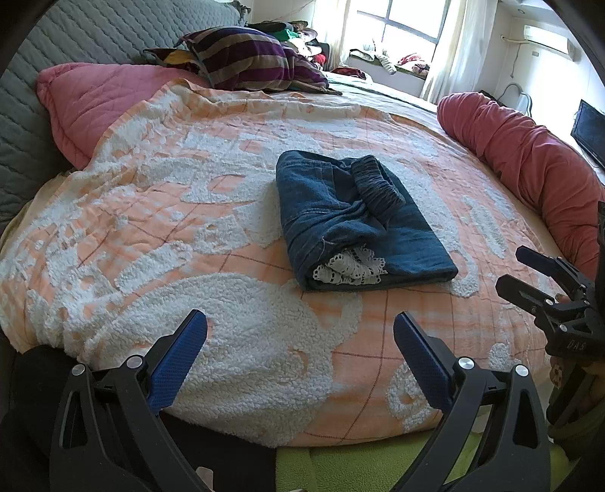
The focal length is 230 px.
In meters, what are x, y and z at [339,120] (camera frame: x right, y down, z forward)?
(0.104, -0.342, 0.540)

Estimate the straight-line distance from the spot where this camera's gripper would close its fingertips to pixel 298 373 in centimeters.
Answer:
6.1

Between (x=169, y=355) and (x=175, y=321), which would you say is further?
(x=175, y=321)

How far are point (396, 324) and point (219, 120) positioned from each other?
0.535 meters

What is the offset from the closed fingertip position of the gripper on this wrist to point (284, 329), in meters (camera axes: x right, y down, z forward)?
(-0.012, 0.027, 0.045)

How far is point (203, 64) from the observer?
470 millimetres

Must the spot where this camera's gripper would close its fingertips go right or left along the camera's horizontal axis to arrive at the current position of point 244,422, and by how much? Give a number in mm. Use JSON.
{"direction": "left", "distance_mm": 41}

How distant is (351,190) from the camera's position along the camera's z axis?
0.834ft

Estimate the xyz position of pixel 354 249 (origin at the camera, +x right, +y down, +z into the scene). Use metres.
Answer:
(0.051, 0.000, 0.218)

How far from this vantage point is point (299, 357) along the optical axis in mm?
162

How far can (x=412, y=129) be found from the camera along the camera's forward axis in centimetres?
62.2

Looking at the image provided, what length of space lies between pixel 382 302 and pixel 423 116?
1075 mm

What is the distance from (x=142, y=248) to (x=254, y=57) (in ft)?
2.159

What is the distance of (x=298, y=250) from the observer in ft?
0.627

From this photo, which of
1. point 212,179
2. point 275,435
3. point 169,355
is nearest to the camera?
point 169,355

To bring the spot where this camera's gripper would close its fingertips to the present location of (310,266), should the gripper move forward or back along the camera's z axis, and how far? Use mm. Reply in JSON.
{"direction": "forward", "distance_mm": 53}

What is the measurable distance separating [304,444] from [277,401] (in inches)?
1.84

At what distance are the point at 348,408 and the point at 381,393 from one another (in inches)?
1.15

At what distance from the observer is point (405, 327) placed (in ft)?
0.316

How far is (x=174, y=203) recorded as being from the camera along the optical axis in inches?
10.19

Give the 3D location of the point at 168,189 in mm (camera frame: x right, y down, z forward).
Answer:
(-183, -84, 278)

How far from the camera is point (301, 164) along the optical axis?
0.269 m

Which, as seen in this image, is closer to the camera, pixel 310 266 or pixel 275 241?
pixel 310 266

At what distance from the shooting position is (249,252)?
0.224 meters

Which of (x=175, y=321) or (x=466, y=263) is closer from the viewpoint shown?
(x=175, y=321)

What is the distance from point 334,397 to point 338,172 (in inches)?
9.26

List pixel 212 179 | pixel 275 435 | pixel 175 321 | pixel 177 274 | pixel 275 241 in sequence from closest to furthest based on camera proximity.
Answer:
pixel 275 435 → pixel 175 321 → pixel 177 274 → pixel 275 241 → pixel 212 179
